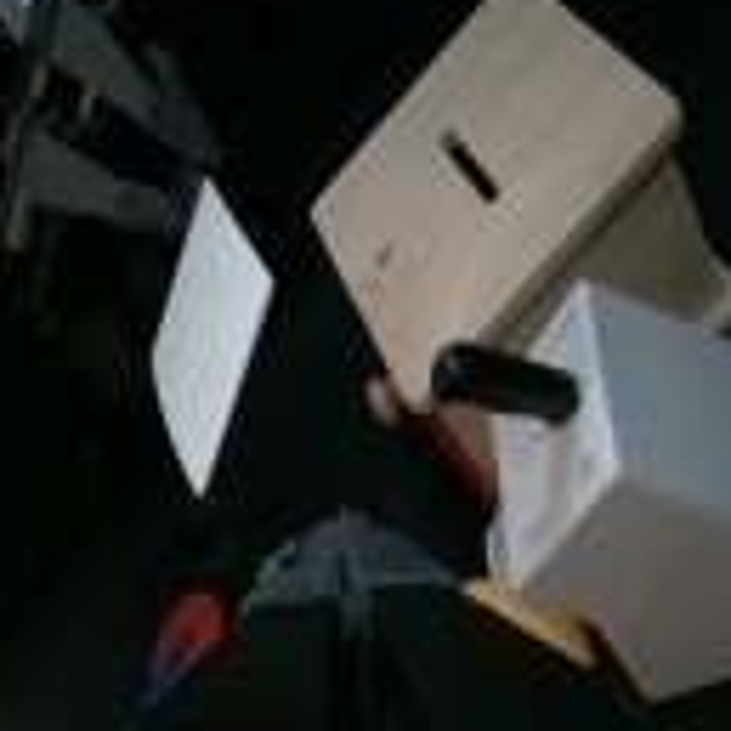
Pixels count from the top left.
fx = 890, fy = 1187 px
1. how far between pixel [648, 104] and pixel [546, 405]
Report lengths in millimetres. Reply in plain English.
Somewhere around 141 millimeters.
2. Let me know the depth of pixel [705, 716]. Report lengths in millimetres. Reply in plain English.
Close to 379 millimeters.
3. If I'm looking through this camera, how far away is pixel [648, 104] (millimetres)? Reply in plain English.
I'd say 412 millimeters.
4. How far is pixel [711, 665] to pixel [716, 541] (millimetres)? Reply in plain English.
It's about 64 millimeters.
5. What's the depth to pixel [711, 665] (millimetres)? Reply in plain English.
I'd say 369 millimeters.
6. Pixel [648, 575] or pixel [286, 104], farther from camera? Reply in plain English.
Looks like pixel [286, 104].
